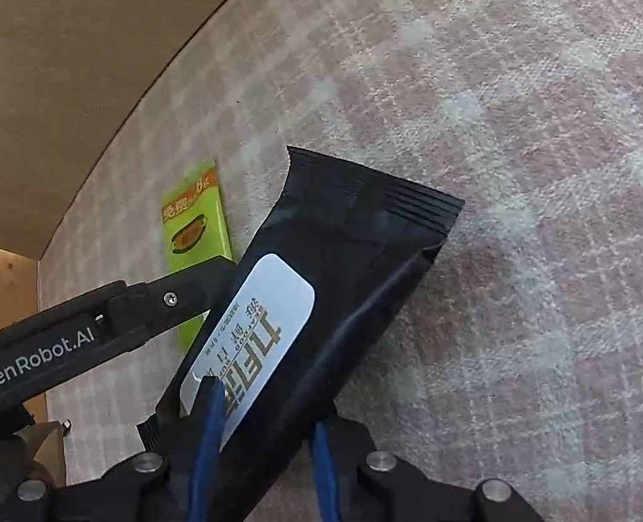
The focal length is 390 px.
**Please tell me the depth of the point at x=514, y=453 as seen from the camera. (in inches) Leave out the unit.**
4

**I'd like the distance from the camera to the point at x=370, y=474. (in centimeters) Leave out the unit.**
8

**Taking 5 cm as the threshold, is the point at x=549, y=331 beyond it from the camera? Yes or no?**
yes

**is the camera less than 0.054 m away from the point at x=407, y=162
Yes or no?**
no

